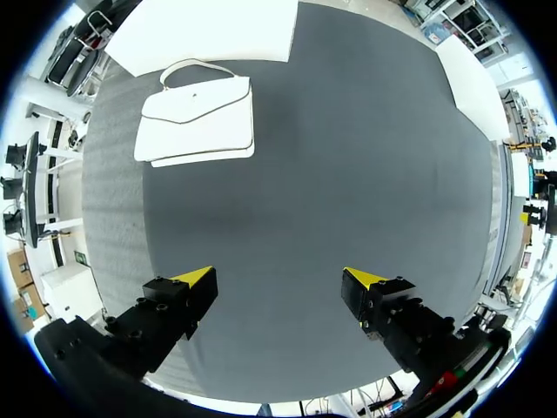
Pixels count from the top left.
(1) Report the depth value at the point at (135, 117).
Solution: 28.0 cm
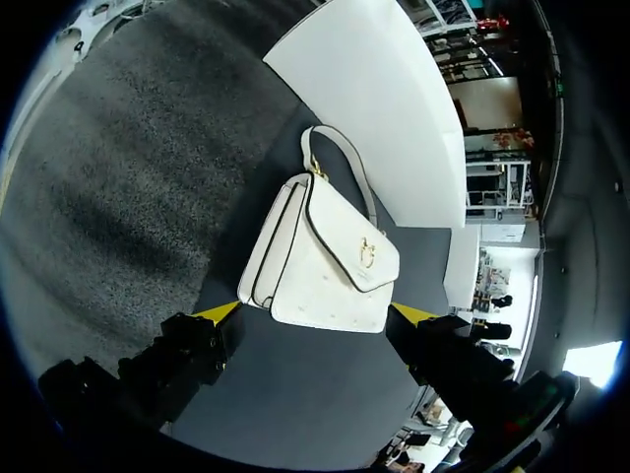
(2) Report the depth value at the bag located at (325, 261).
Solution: 18.4 cm
